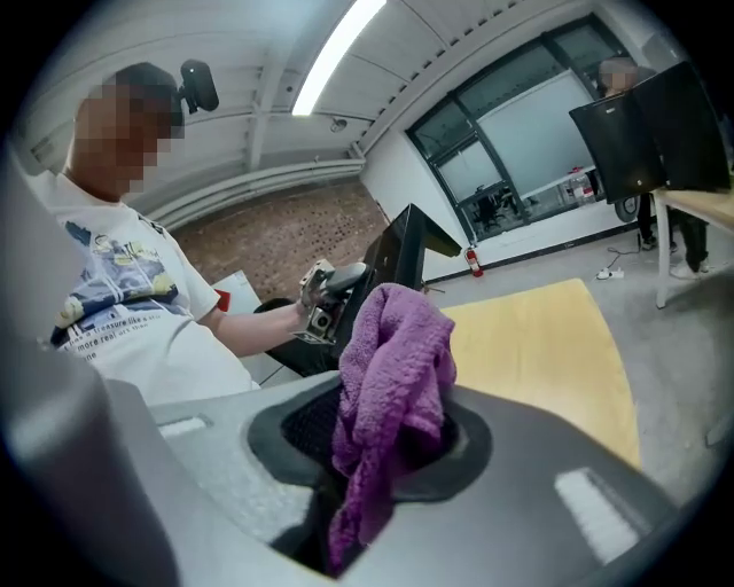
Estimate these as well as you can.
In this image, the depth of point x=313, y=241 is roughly 2.03 m.
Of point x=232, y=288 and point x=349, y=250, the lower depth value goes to point x=232, y=288.
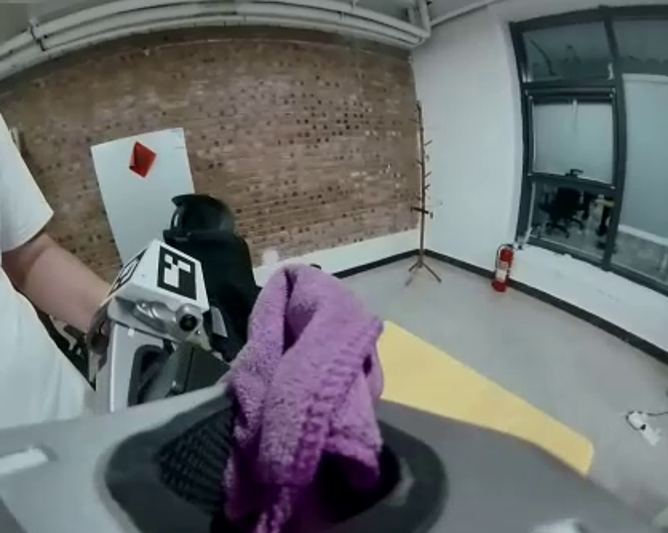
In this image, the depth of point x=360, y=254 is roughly 2.51 m.
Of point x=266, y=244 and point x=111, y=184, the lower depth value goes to point x=111, y=184.
